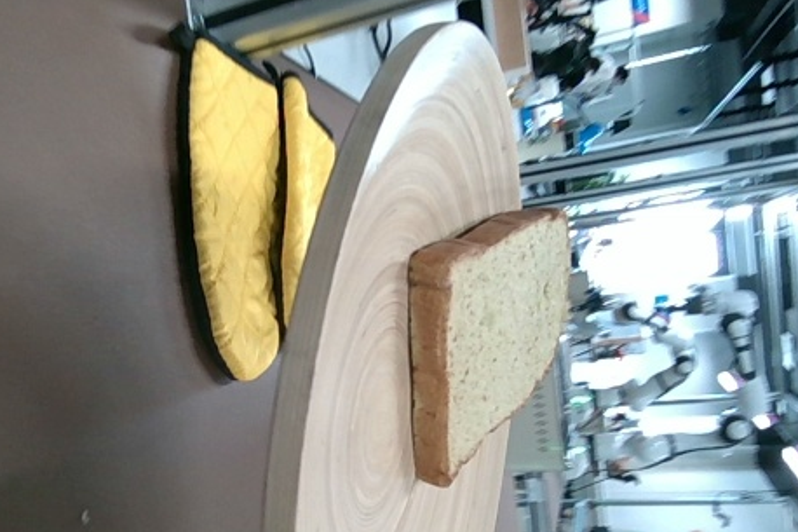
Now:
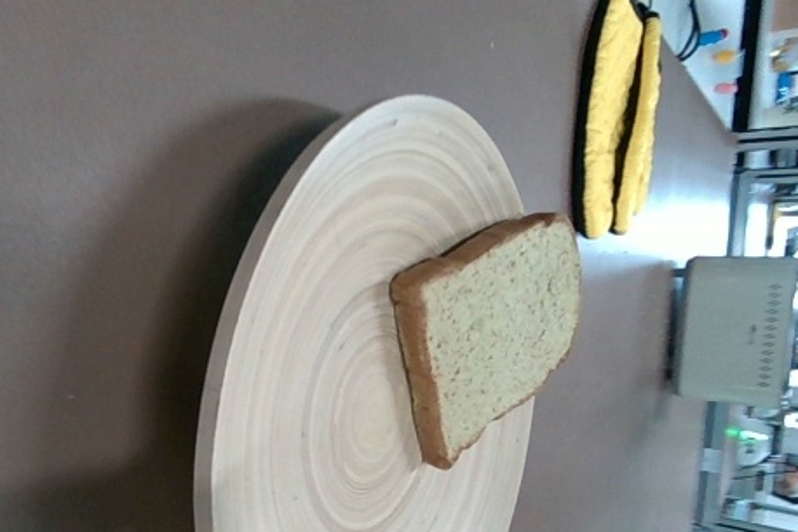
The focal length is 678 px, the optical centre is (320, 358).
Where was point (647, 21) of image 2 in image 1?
[283, 83]
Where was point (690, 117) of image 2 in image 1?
hidden
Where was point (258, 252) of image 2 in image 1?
out of view
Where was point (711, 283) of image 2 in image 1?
hidden
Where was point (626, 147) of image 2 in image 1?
[280, 245]
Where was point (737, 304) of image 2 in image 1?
hidden
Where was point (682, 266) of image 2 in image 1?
hidden
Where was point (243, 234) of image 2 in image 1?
out of view
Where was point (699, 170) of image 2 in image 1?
hidden
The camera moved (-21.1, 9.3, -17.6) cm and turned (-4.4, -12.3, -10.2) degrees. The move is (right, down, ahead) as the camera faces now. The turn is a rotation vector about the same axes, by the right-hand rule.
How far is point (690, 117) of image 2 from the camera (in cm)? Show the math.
In image 1: hidden, so can't triangulate
Estimated depth ≈ 112.7 cm
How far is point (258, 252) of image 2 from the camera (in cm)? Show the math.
In image 1: out of view, so can't triangulate
Estimated depth ≈ 22.3 cm
